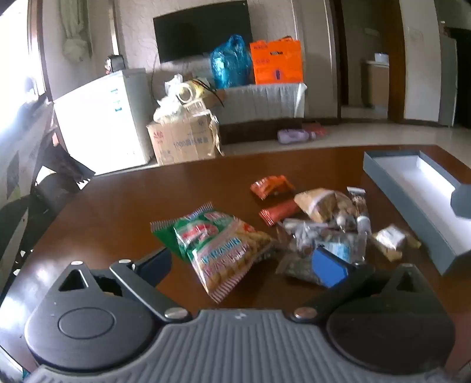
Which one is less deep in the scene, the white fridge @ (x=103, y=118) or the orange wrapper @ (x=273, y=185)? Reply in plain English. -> Looking at the white fridge @ (x=103, y=118) and the orange wrapper @ (x=273, y=185), what sits nearer the lens is the orange wrapper.
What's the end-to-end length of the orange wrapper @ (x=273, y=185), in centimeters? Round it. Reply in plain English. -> The length of the orange wrapper @ (x=273, y=185) is about 7 cm.
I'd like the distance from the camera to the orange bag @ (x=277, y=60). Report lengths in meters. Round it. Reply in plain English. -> The orange bag @ (x=277, y=60) is at a depth of 1.51 m.
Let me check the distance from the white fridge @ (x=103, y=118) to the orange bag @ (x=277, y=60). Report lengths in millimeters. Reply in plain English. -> Straight-line distance, the white fridge @ (x=103, y=118) to the orange bag @ (x=277, y=60): 1531 mm.
